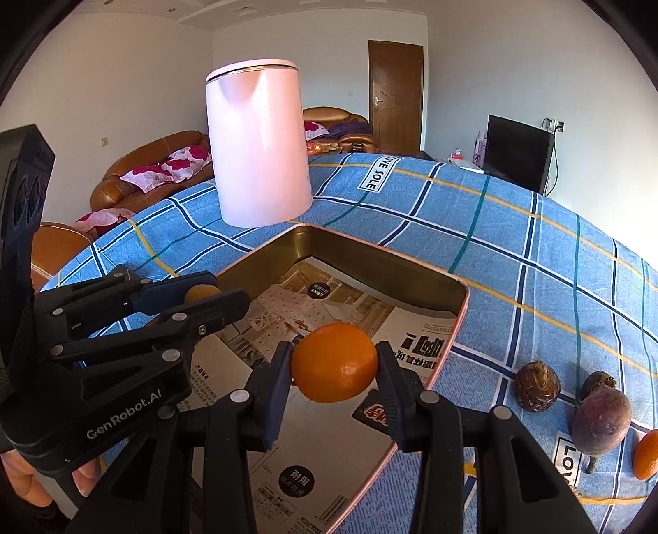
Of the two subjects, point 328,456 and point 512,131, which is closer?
point 328,456

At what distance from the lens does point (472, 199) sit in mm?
284

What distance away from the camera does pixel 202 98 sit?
108.42 inches

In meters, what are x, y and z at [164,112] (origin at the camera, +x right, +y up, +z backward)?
(-2.186, 2.225, -2.175)

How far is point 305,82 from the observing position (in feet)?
9.80

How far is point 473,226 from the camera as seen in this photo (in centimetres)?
27.0

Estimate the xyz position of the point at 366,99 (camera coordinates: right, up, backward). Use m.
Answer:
(0.547, 2.899, -3.195)

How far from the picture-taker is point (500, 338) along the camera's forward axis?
0.537 ft

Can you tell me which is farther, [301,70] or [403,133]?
[403,133]

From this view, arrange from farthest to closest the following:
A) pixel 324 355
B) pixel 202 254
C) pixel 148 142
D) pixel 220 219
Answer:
pixel 148 142
pixel 220 219
pixel 202 254
pixel 324 355

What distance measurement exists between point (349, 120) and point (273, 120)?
3.51m

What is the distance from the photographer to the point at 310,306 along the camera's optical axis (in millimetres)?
200

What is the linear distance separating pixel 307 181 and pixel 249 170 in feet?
0.28

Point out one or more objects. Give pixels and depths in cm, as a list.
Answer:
- orange (334, 362): 9.9 cm

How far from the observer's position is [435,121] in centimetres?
297.4

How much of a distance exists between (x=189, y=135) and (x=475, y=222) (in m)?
3.45

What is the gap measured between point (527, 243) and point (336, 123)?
11.698 ft

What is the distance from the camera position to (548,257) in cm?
22.1
